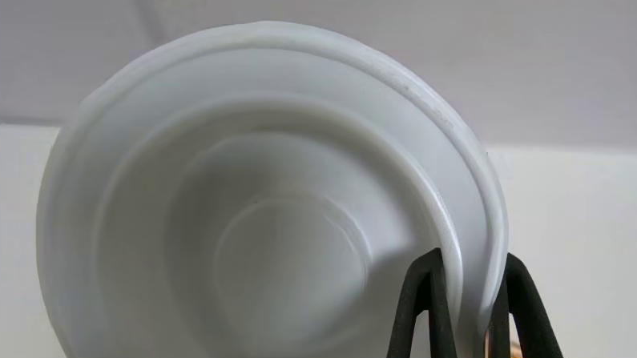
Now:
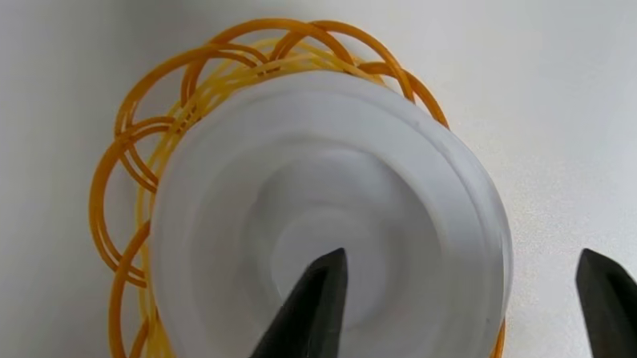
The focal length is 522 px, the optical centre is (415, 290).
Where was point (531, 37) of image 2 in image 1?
[612, 339]
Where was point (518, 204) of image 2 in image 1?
out of view
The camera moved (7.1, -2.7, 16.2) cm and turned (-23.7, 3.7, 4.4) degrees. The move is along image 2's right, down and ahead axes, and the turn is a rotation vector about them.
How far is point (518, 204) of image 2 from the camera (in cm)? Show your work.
Same point in image 1: out of view, so can't triangulate
Depth ≈ 23.4 cm
